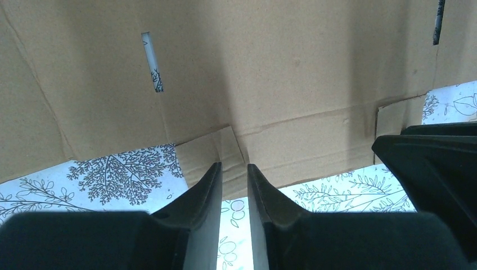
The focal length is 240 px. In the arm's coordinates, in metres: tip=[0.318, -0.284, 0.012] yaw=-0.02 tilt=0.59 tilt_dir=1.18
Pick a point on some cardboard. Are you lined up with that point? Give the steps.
Cardboard: at (283, 70)
Spot straight below the gripper: (234, 164)
Error right in the picture ≈ 0.029 m
Error up in the picture ≈ 0.059 m
Picture right, in the arm's axes = (cos(yaw), sin(yaw)) = (cos(-0.02), sin(-0.02)) = (1.000, -0.020)
Picture up, in the arm's axes = (-sin(yaw), cos(yaw)) = (0.020, 1.000)
Move = error right · picture right + error up · picture up = 0.029 · (1.000, -0.020) + 0.059 · (0.020, 1.000) = (0.030, 0.058) m
New position = tip + move = (0.318, -0.284) + (0.030, 0.058) = (0.348, -0.226) m
Distance to move = √(0.030² + 0.058²) = 0.065 m
Lined up (within 0.02 m)? 0.065 ≥ 0.02, so no
